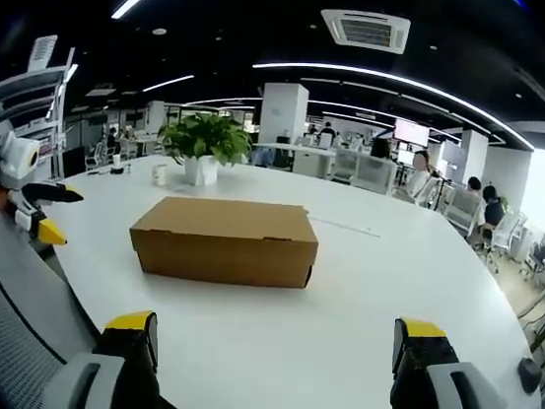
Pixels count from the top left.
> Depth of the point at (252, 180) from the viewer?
38.4 in
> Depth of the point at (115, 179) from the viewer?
34.0 in
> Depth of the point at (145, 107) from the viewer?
215.2 in
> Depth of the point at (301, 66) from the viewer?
155.6 in
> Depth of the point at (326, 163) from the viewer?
135.5 in
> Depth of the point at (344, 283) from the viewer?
13.4 in
